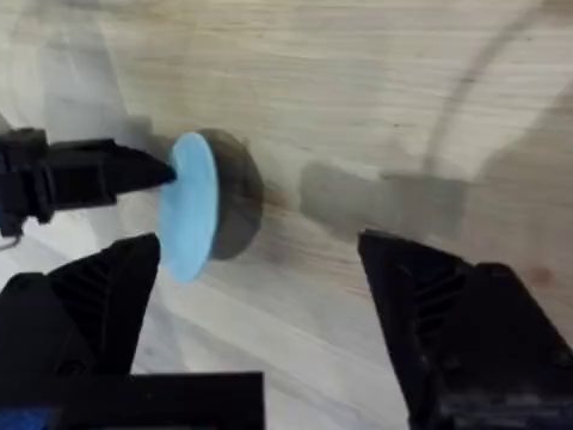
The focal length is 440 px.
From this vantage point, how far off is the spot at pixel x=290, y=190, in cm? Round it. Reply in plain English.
The distance from the camera to the spot at pixel x=290, y=190 is 32 cm.
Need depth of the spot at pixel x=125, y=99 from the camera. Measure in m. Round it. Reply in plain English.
Relative to the camera, the spot at pixel x=125, y=99 sits at a depth of 0.38 m.
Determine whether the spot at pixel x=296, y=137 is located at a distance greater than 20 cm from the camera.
Yes.
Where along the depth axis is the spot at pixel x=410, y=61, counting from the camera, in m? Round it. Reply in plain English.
From where the picture was taken, the spot at pixel x=410, y=61 is about 0.25 m away.
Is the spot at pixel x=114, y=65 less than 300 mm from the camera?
No.
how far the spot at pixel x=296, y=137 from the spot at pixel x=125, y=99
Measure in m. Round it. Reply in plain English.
The direct distance between the spot at pixel x=296, y=137 and the spot at pixel x=125, y=99 works out to 0.18 m.
